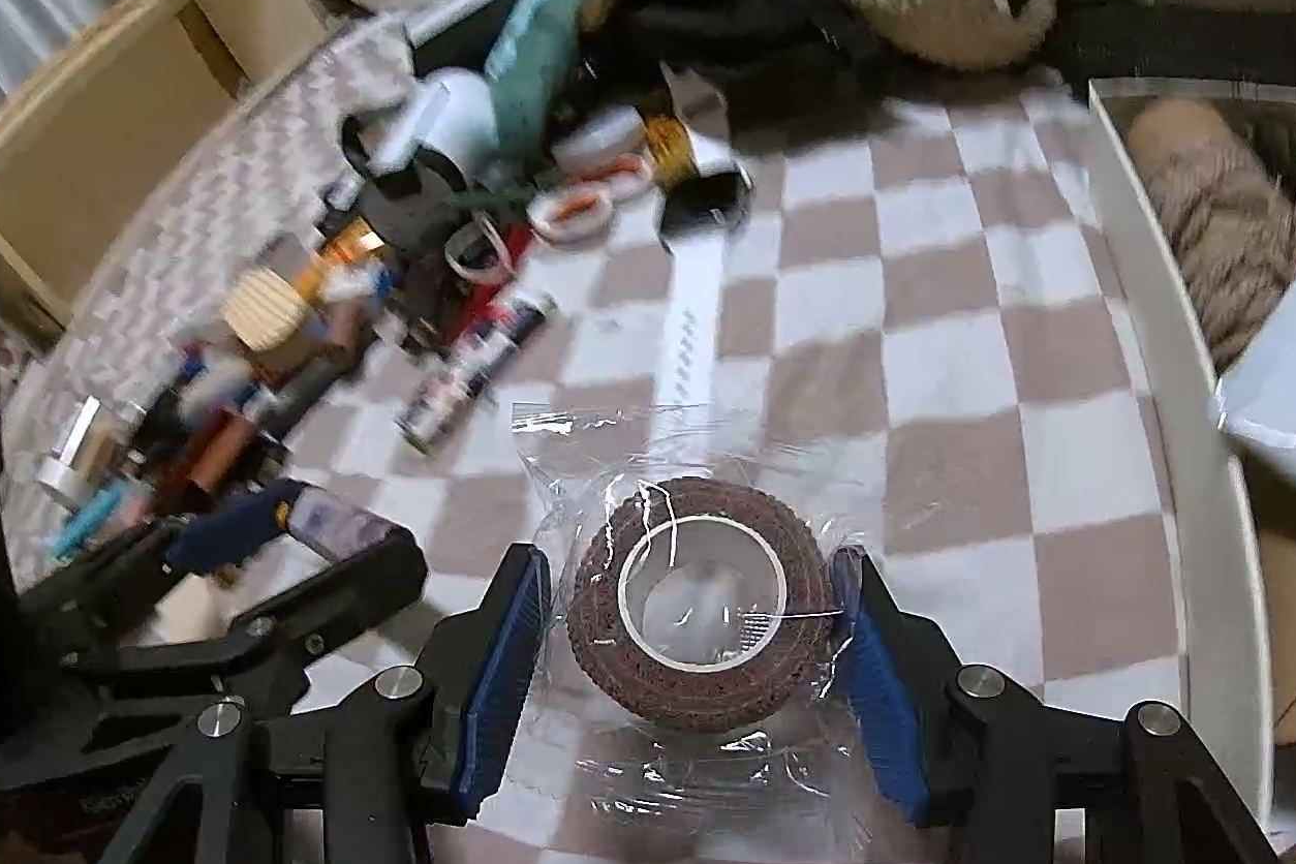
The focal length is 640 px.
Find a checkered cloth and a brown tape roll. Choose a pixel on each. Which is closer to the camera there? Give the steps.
Checkered cloth: at (926, 313), depth ~ 19.2 cm
Brown tape roll: at (673, 696), depth ~ 9.9 cm
Depths: 9.9 < 19.2
Closer: brown tape roll
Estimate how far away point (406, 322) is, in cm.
27.3
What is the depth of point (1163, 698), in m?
0.104
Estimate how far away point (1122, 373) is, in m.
0.156
